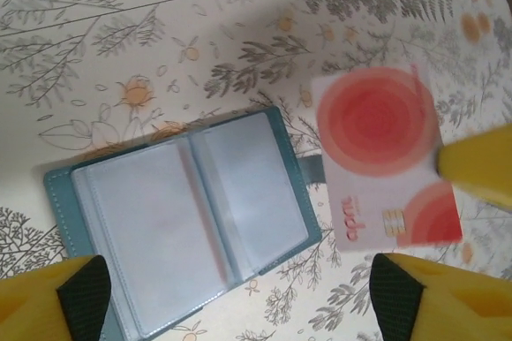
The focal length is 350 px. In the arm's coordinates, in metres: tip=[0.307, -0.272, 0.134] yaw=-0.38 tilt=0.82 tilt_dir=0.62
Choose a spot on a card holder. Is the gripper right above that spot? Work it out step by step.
Card holder: at (186, 215)
Where the gripper would land: (138, 246)
Gap right in the picture: about 0.027 m
Gap up in the picture: about 0.016 m
Picture right, in the arm's axes = (cos(yaw), sin(yaw)) = (cos(-0.38), sin(-0.38)) = (0.929, -0.371)
Picture up, in the arm's axes = (-sin(yaw), cos(yaw)) = (0.371, 0.929)
Move = gap right * picture right + gap up * picture up = 0.027 * (0.929, -0.371) + 0.016 * (0.371, 0.929) = (0.031, 0.005) m
Goal = tip + move = (0.307, -0.272) + (0.031, 0.005) = (0.338, -0.267) m
Distance to move = sqrt(0.031^2 + 0.005^2) = 0.031 m
Lined up (within 0.02 m)? 0.031 >= 0.02, so no
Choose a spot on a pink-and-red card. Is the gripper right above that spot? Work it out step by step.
Pink-and-red card: at (384, 154)
Where the gripper would land: (138, 246)
Gap right in the picture: about 0.089 m
Gap up in the picture: about 0.042 m
Picture right, in the arm's axes = (cos(yaw), sin(yaw)) = (cos(-0.38), sin(-0.38)) = (0.929, -0.371)
Picture up, in the arm's axes = (-sin(yaw), cos(yaw)) = (0.371, 0.929)
Move = gap right * picture right + gap up * picture up = 0.089 * (0.929, -0.371) + 0.042 * (0.371, 0.929) = (0.098, 0.006) m
Goal = tip + move = (0.307, -0.272) + (0.098, 0.006) = (0.405, -0.266) m
Distance to move = sqrt(0.098^2 + 0.006^2) = 0.098 m
Lined up (within 0.02 m)? 0.098 >= 0.02, so no
